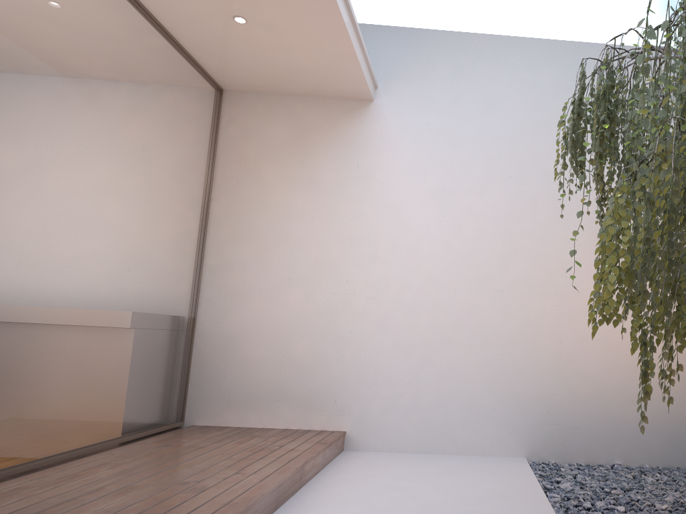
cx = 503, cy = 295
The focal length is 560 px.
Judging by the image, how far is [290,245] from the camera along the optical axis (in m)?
4.13

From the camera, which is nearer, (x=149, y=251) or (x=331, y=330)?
(x=149, y=251)

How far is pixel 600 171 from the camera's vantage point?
6.76ft

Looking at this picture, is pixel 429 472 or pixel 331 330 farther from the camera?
pixel 331 330

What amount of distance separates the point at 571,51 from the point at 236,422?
3.69 meters

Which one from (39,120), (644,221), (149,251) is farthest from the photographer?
(149,251)

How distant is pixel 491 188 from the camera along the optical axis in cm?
426

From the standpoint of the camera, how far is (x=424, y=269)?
4179mm

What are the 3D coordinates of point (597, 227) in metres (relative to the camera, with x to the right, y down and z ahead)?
(0.72, -0.51, 4.29)

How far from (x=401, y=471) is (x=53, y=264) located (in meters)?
2.12

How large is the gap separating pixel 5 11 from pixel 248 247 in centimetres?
202

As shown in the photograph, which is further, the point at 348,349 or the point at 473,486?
the point at 348,349

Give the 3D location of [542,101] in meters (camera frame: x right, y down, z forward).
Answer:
(0.29, -1.50, 4.35)

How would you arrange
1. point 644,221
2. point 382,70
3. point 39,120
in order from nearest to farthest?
point 644,221 < point 39,120 < point 382,70

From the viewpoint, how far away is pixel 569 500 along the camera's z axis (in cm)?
316

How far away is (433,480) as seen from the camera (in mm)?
3291

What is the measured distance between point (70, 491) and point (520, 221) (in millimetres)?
3032

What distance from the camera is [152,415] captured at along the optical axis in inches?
141

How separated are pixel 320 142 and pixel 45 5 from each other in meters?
1.86

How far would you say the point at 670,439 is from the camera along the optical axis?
4.19m

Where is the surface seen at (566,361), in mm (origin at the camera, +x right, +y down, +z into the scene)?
(492, 496, 4188)

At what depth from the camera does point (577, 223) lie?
14.0 feet

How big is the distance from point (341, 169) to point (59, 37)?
72.7 inches
